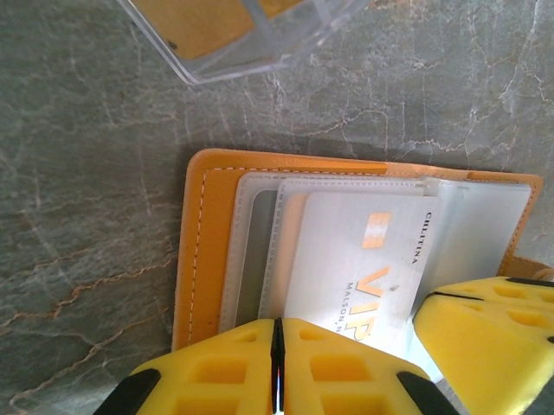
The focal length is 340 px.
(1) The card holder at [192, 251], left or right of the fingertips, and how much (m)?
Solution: 0.019 metres left.
